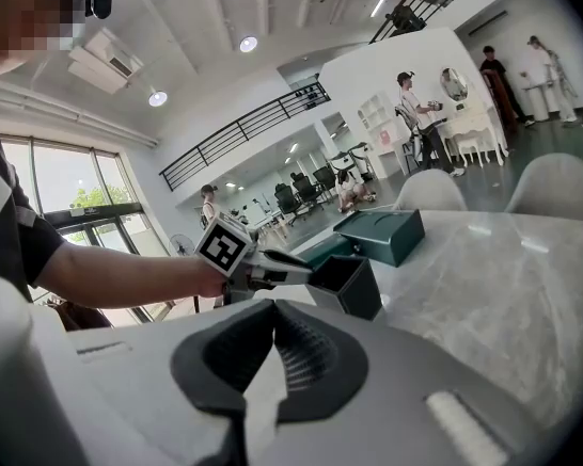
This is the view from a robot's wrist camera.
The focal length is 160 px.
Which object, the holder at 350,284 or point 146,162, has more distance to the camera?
point 146,162

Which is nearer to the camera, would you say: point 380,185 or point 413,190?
point 413,190

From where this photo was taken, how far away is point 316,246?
~0.500 m

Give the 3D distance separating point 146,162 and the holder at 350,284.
~6.081 m

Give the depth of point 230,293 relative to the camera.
~0.245 m

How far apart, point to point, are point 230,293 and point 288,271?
~0.103 m

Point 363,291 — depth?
~0.260 m

